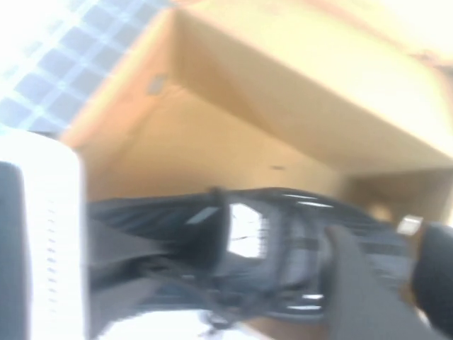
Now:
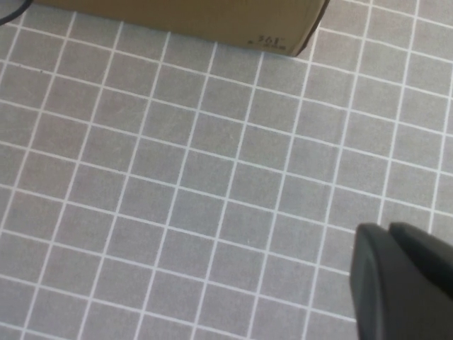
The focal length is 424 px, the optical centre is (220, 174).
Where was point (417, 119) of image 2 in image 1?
out of view
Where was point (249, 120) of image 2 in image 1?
out of view
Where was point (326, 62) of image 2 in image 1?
out of view
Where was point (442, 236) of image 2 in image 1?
out of view
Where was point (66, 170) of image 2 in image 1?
out of view
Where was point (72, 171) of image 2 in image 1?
out of view
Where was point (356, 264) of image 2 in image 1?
on the gripper
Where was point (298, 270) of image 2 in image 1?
out of view
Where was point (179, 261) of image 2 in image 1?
out of view
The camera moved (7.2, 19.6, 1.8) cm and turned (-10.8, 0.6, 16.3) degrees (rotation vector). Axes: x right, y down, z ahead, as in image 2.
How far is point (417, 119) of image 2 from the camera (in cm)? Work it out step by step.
Same point in image 1: out of view, so can't triangulate
Depth by eye ~ 42.7 cm
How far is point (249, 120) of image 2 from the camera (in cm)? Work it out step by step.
Same point in image 1: out of view, so can't triangulate
Depth by eye ~ 41.8 cm
